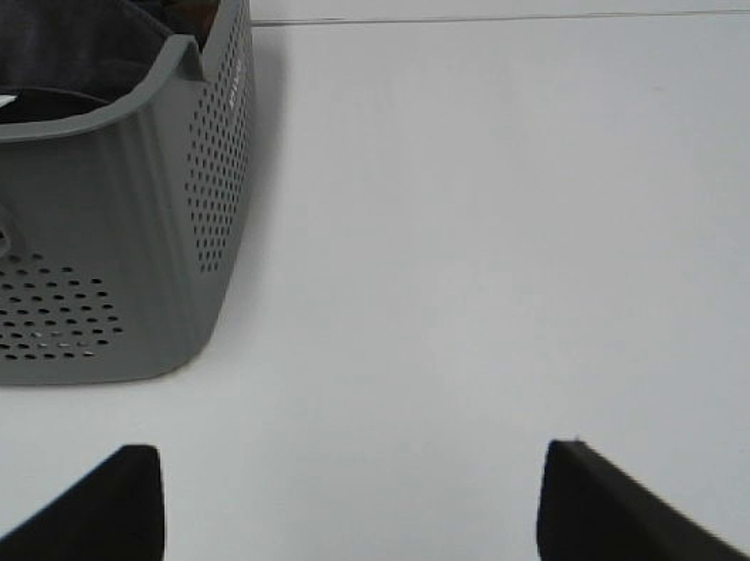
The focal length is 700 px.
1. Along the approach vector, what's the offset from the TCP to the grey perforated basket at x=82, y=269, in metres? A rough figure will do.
0.23 m
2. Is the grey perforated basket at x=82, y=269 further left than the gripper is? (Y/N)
Y
